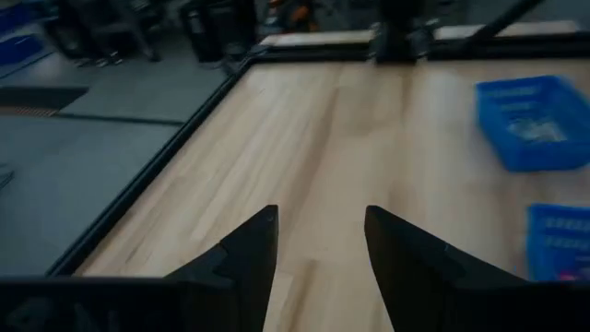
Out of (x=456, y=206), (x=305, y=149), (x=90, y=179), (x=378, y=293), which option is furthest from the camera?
(x=90, y=179)

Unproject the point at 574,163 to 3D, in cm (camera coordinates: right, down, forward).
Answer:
(34.7, -0.6, 36.9)

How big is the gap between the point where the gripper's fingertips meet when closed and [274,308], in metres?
0.249

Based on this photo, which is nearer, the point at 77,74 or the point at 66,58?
the point at 77,74

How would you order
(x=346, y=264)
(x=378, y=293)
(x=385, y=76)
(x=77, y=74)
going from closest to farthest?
(x=378, y=293), (x=346, y=264), (x=385, y=76), (x=77, y=74)

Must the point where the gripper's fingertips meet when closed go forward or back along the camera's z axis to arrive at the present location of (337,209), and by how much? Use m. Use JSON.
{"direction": "forward", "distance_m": 0.290}

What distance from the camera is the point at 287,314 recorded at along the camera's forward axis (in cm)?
31.2

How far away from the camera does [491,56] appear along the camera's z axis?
60.8 centimetres

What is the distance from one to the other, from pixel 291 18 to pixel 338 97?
1770 mm

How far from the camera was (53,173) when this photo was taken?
207.3 centimetres

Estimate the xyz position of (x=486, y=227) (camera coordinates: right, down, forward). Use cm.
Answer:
(22.1, 6.8, 34.5)

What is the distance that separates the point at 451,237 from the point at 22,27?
5532 mm

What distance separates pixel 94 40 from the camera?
333.6cm

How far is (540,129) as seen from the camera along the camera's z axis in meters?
0.432

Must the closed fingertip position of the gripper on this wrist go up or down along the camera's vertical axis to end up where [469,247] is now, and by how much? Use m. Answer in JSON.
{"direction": "down", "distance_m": 0.069}

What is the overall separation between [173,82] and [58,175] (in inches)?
50.59

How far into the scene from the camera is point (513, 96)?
1.504 ft

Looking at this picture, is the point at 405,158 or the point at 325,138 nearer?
the point at 405,158

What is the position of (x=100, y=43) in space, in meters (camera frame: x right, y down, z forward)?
(-2.227, -1.422, 3.362)

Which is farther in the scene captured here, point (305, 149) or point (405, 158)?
point (305, 149)

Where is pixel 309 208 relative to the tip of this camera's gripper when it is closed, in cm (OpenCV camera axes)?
(0.7, 3.6, 30.0)

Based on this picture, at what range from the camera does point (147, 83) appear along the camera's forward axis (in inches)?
116.60

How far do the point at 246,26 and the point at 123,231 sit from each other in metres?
2.789

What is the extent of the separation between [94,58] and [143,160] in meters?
2.382

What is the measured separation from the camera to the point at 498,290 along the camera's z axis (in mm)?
47

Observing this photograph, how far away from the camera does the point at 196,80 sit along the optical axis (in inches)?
110.68

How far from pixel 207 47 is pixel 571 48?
116.02 inches
